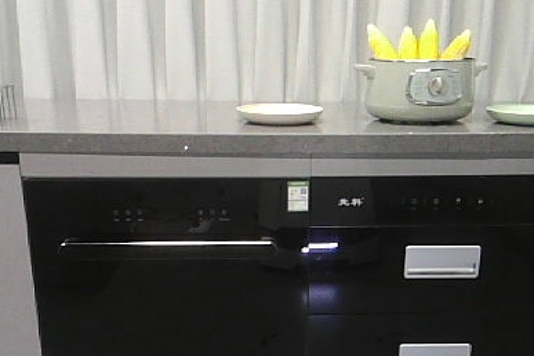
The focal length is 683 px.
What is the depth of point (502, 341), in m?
1.564
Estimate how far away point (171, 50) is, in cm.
192.2
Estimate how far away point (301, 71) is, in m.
1.941
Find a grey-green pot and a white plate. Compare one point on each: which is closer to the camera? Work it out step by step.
Grey-green pot: pixel (421, 93), depth ≈ 144.8 cm
White plate: pixel (280, 112), depth ≈ 160.0 cm
Depths: 144.8 < 160.0
Closer to the camera: grey-green pot
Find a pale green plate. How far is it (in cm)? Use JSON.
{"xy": [531, 115], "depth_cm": 145.4}
